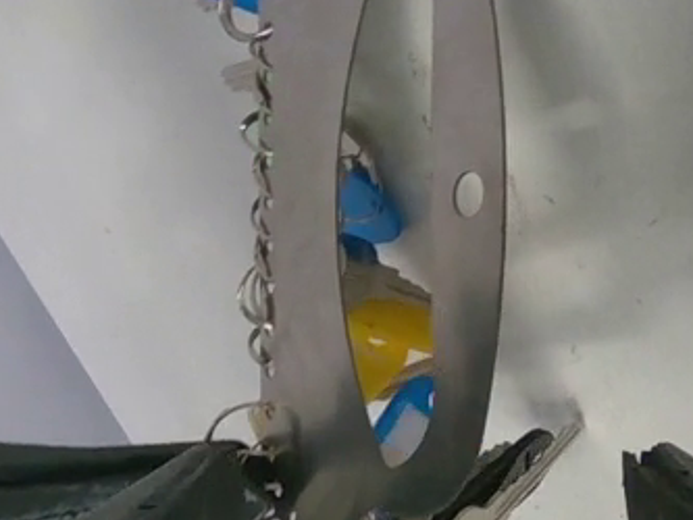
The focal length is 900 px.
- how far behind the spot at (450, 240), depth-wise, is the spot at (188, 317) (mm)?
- 283 millimetres
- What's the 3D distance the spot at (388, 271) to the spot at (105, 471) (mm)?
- 85 millimetres
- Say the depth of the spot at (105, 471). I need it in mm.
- 203 millimetres
